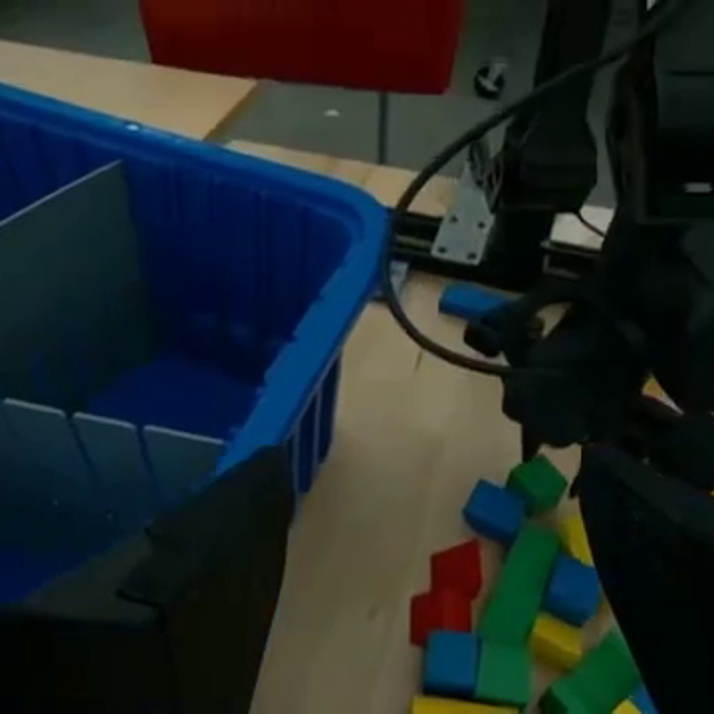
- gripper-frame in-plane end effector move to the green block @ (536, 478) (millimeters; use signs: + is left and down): -103, 183
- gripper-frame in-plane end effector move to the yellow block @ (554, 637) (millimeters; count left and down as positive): -97, 240
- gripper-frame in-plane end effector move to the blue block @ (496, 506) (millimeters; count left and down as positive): -72, 196
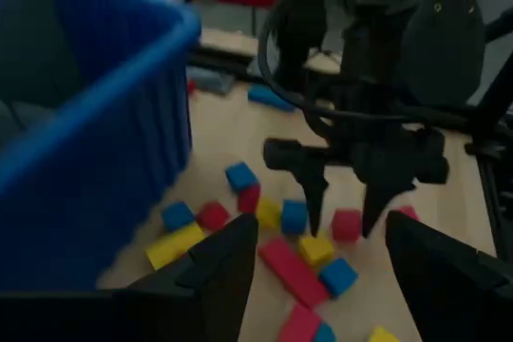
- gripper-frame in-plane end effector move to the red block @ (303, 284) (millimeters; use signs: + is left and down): 2, 171
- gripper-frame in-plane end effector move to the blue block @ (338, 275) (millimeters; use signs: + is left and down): -35, 160
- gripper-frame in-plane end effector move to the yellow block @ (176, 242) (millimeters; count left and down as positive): 142, 130
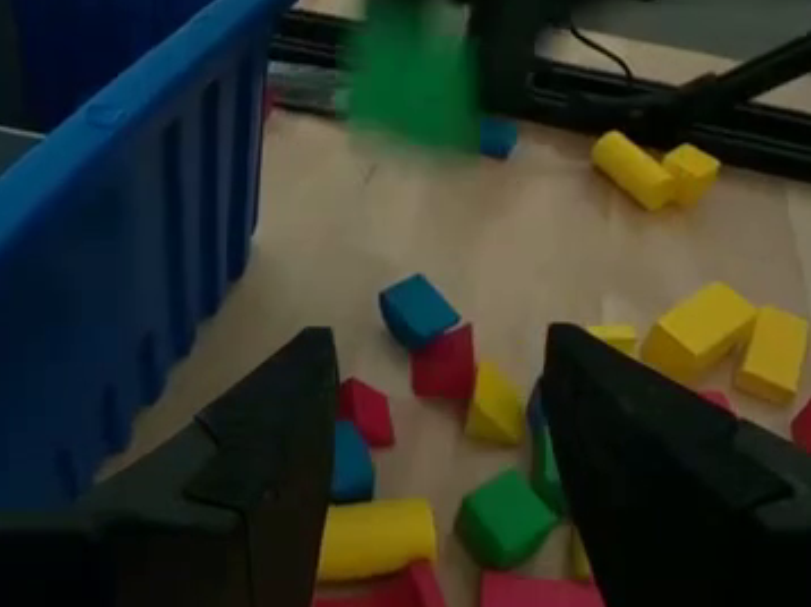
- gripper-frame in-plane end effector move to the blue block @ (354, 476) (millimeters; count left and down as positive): 21, 160
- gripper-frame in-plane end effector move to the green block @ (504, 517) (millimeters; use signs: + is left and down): -46, 175
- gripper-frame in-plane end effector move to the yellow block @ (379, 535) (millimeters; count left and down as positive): 10, 171
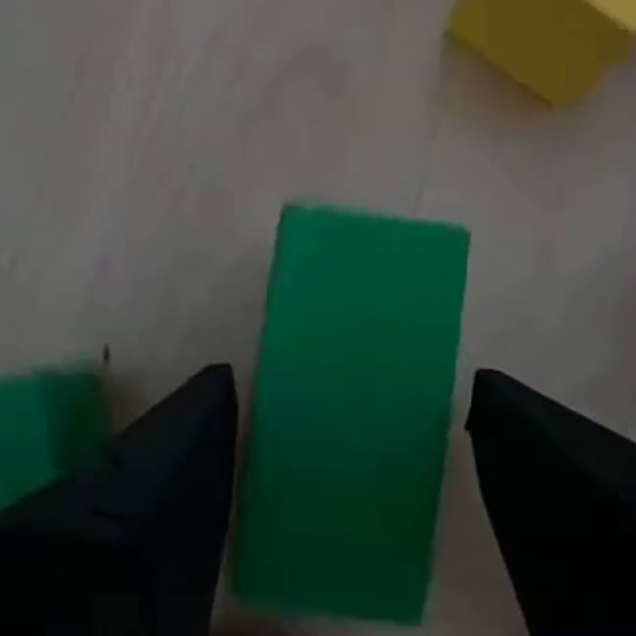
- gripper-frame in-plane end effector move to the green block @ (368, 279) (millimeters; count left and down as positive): -1, -24
